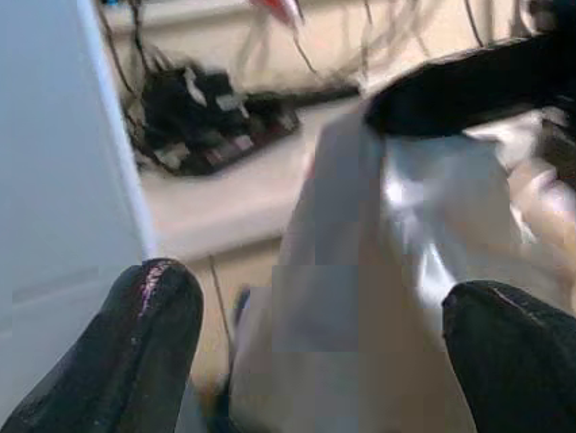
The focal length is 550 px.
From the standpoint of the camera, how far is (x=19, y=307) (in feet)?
0.958

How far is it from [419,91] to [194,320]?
0.161 m

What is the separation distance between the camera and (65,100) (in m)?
0.273

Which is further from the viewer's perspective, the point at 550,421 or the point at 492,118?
the point at 492,118

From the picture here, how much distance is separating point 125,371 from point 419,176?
0.581ft

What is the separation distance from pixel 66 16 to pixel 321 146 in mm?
136

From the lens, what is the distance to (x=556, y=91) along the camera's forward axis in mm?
221

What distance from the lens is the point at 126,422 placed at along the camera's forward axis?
6.2 centimetres

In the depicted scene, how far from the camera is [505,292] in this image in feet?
0.293

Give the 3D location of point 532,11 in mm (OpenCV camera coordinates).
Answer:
(98, -82, 227)

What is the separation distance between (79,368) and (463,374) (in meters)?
0.066

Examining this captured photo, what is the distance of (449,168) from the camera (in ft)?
0.743

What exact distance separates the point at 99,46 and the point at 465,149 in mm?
182

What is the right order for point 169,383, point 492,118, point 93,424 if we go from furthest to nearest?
point 492,118 → point 169,383 → point 93,424

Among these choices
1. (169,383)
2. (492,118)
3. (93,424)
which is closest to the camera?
(93,424)

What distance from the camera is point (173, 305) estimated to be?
8.6 cm

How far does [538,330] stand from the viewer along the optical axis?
0.076m

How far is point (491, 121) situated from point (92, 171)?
0.643ft

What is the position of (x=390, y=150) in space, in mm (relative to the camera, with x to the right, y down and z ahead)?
(41, -26, 225)

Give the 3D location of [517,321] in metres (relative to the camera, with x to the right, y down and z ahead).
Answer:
(0.034, 0.015, 0.080)

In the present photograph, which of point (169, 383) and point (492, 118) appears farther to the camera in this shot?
point (492, 118)

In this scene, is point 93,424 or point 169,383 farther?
point 169,383

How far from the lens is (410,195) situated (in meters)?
0.219
